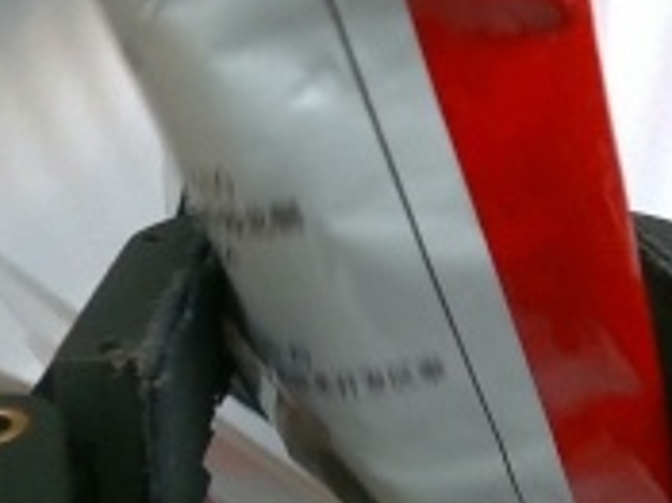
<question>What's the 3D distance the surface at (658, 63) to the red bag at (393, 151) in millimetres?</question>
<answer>roughly 93 mm</answer>
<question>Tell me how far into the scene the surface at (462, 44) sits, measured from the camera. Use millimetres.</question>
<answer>roughly 63 mm</answer>
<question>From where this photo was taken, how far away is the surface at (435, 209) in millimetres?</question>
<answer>roughly 68 mm</answer>
